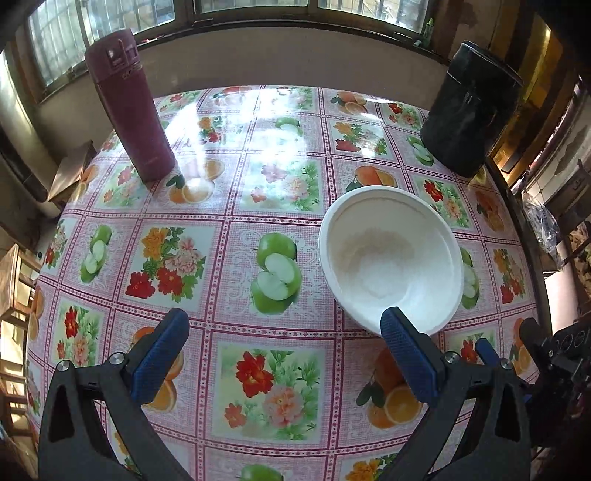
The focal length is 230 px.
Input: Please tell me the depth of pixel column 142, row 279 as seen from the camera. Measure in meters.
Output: approximately 0.218 meters
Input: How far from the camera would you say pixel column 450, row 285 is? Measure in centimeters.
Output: approximately 17.2 centimeters
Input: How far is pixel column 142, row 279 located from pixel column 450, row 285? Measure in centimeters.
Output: approximately 32.0 centimeters
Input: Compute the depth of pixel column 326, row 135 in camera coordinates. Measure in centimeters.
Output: approximately 33.8 centimeters
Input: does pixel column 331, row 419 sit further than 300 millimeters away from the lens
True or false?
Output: false
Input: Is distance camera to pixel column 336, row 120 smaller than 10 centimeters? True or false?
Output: false
